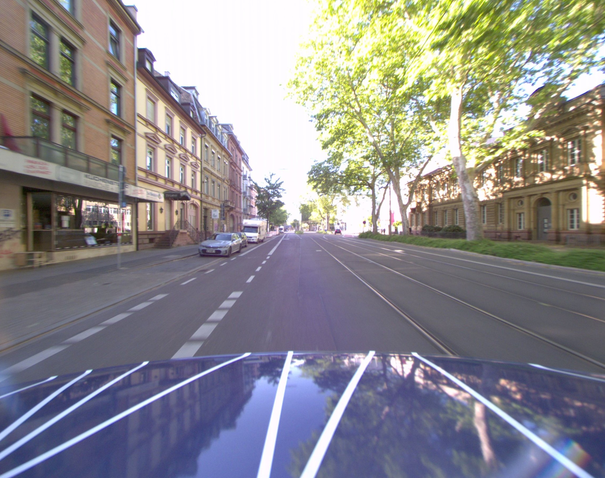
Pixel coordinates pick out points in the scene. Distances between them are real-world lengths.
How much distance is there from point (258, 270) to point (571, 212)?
25857mm

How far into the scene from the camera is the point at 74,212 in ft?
46.0

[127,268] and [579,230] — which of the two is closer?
[127,268]

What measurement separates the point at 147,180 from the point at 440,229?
1422 inches

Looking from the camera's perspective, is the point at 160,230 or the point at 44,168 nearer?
the point at 44,168

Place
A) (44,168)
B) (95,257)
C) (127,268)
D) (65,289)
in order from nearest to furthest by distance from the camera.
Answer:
(65,289), (44,168), (127,268), (95,257)

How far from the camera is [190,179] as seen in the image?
2314cm

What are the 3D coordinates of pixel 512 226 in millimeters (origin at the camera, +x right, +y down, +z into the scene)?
(20822, -1269, 25206)

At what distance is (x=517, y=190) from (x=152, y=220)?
32.7m

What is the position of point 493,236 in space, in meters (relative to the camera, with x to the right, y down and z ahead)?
(21.28, -0.32, 28.27)

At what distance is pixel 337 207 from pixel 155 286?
75.1m

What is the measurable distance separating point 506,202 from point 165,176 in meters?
32.3

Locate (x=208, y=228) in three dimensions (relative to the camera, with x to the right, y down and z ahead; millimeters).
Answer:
(-11494, -1348, 28516)

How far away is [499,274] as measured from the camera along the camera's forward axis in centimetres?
885

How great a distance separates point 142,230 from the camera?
1594 centimetres

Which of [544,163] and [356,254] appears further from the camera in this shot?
[544,163]

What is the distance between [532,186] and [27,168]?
33131 millimetres

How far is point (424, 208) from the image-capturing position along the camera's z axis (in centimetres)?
4247

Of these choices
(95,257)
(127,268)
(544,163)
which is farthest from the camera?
(544,163)

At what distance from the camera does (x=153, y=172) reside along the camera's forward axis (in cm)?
1729

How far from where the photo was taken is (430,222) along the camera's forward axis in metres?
40.8

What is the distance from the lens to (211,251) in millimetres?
13723

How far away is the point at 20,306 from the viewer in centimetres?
497
